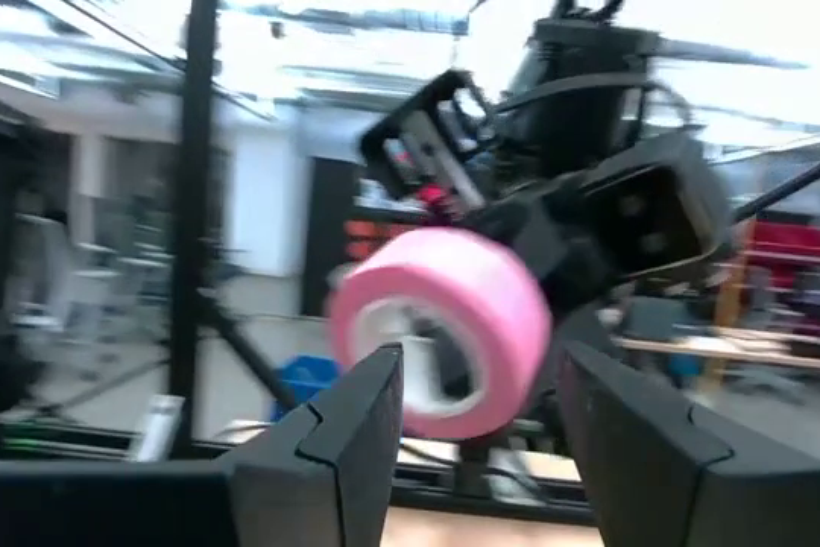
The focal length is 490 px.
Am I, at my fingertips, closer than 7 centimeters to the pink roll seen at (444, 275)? Yes.
